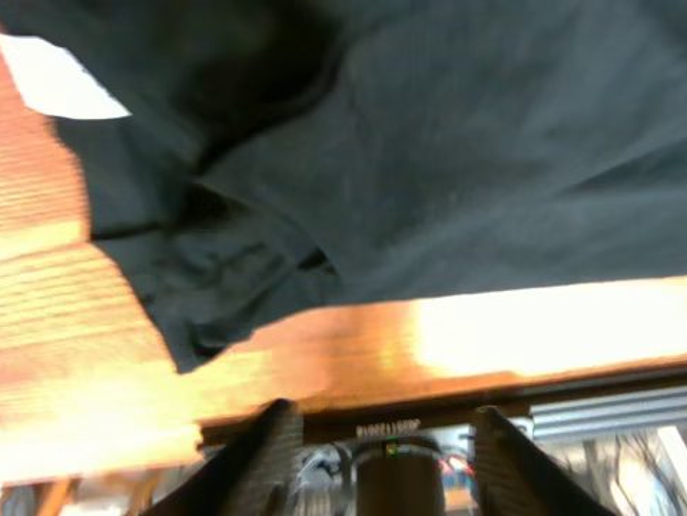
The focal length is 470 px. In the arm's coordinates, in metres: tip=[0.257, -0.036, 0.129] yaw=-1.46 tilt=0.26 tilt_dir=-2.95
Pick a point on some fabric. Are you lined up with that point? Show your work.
Fabric: at (391, 149)
Spot straight below the gripper: (381, 157)
Error right in the picture ≈ 0.003 m
Error up in the picture ≈ 0.003 m
Picture right, in the arm's axes = (cos(yaw), sin(yaw)) = (cos(-1.46), sin(-1.46)) = (0.111, -0.994)
Picture up, in the arm's axes = (-sin(yaw), cos(yaw)) = (0.994, 0.111)
Move = error right * picture right + error up * picture up = 0.003 * (0.111, -0.994) + 0.003 * (0.994, 0.111) = (0.003, -0.003) m
New position = tip + move = (0.257, -0.036) + (0.003, -0.003) = (0.260, -0.039) m
Distance to move = sqrt(0.003^2 + (-0.003)^2) = 0.004 m
Lined up (within 0.02 m)? 0.004 < 0.02, so yes
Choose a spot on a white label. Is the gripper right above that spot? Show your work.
White label: at (60, 91)
Spot straight below the gripper: (381, 157)
Error right in the picture ≈ -0.121 m
Error up in the picture ≈ 0.021 m
Picture right, in the arm's axes = (cos(yaw), sin(yaw)) = (cos(-1.46), sin(-1.46)) = (0.111, -0.994)
Picture up, in the arm's axes = (-sin(yaw), cos(yaw)) = (0.994, 0.111)
Move = error right * picture right + error up * picture up = -0.121 * (0.111, -0.994) + 0.021 * (0.994, 0.111) = (0.007, 0.123) m
New position = tip + move = (0.257, -0.036) + (0.007, 0.123) = (0.264, 0.087) m
Distance to move = sqrt(0.007^2 + 0.123^2) = 0.123 m
Lined up (within 0.02 m)? 0.123 >= 0.02, so no
